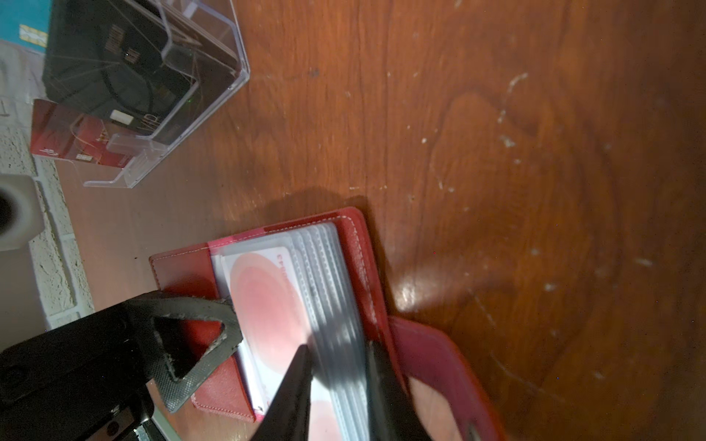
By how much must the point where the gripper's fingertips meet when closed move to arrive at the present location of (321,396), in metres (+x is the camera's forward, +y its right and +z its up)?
(0.003, -0.006, -0.016)

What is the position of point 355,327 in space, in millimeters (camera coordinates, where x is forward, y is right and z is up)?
(93, 6, -39)

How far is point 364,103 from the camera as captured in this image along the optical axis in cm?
8.4

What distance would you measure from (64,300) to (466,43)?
784 mm

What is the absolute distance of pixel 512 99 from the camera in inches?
2.44

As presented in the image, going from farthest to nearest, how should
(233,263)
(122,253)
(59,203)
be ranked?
1. (59,203)
2. (122,253)
3. (233,263)

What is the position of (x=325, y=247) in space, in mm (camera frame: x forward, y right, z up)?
(91, -5, -11)

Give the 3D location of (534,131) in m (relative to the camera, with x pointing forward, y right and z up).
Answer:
(0.061, 0.048, 0.019)

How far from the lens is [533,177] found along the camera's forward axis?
63 mm

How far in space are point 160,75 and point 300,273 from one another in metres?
0.106

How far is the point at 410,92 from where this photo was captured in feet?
0.247

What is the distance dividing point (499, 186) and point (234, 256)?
10.9 cm

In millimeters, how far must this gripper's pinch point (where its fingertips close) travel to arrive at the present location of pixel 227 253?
68

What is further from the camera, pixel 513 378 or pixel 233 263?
pixel 233 263

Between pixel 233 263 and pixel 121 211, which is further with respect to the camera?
pixel 121 211

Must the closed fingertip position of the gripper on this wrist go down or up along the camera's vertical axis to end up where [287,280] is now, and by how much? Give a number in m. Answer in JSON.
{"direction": "up", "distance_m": 0.027}

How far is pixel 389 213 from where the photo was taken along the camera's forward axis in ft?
0.286

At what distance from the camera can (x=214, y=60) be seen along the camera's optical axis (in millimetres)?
104

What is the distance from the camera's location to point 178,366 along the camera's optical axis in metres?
0.142

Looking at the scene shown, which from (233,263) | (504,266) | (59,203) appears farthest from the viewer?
(59,203)

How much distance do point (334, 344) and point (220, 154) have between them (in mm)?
110

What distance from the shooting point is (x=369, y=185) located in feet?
0.293

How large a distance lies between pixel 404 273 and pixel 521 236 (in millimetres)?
37

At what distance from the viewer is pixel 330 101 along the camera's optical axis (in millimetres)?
92

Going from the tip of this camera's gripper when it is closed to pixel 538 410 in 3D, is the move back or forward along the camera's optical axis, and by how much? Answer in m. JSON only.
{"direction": "back", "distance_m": 0.022}

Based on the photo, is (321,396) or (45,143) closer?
(321,396)
